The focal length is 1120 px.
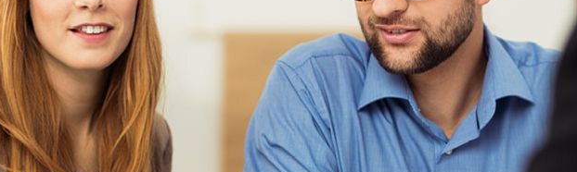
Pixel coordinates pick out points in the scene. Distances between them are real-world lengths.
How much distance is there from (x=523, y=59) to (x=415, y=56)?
0.26 metres

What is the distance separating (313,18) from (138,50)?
176 cm

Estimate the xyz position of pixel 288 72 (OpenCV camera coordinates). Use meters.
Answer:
(0.00, -0.02, 2.03)

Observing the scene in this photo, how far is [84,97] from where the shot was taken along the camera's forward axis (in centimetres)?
204

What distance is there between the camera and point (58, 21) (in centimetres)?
189

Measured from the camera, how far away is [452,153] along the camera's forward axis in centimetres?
198

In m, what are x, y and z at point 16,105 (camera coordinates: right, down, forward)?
(-0.45, 0.03, 1.89)

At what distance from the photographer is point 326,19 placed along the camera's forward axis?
3719 mm

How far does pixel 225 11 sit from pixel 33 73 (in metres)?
1.82

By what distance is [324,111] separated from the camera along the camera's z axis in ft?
6.48

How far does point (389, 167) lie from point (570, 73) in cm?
122

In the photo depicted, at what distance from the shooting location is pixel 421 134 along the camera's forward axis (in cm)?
202

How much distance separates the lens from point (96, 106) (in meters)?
2.08

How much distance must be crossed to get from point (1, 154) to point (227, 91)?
6.10ft

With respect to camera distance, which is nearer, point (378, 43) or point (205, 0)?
point (378, 43)

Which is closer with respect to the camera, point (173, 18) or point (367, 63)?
point (367, 63)

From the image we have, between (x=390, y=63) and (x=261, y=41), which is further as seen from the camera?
(x=261, y=41)

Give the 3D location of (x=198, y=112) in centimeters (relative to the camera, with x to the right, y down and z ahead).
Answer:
(-30, 9, 377)

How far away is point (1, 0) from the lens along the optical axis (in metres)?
1.88

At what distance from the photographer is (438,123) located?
2061 millimetres

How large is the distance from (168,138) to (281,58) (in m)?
0.28
